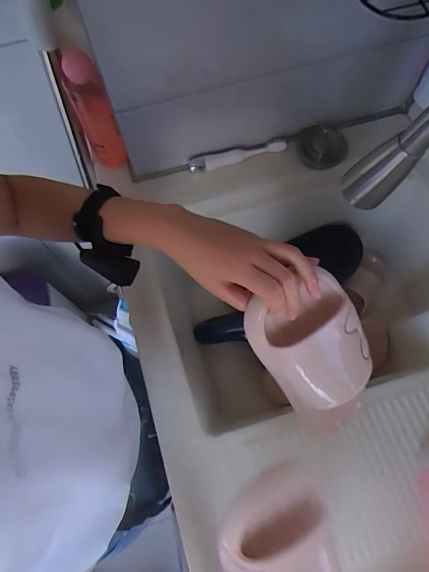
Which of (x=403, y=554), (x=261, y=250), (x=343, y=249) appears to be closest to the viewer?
(x=261, y=250)

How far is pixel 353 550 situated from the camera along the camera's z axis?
49.8 centimetres

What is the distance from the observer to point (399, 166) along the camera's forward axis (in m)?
0.398

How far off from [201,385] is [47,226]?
0.409 metres

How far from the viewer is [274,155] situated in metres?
0.677

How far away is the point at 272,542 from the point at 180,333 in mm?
423

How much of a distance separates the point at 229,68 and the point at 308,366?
1.350 ft

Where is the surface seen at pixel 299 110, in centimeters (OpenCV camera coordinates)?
(13.8, -28.7, 64.8)

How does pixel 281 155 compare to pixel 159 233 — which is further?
pixel 281 155

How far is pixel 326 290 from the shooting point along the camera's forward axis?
1.257 feet

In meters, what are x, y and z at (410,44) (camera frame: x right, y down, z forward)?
(0.310, -0.381, 0.627)

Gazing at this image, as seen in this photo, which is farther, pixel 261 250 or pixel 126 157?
pixel 126 157

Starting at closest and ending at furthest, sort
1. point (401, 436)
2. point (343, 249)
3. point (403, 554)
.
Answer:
point (403, 554) < point (401, 436) < point (343, 249)

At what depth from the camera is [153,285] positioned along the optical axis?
2.018 ft

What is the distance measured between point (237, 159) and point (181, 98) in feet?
0.509

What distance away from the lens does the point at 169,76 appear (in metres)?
0.523

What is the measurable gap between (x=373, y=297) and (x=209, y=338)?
0.348 meters

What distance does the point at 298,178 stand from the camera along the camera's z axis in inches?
26.52

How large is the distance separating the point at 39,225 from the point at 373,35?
513mm

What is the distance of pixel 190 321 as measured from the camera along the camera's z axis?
0.728 metres

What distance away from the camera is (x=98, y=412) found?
0.384 m

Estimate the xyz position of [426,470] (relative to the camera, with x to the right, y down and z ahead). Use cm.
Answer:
(27.7, 24.2, 52.0)

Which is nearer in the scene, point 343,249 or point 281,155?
point 281,155
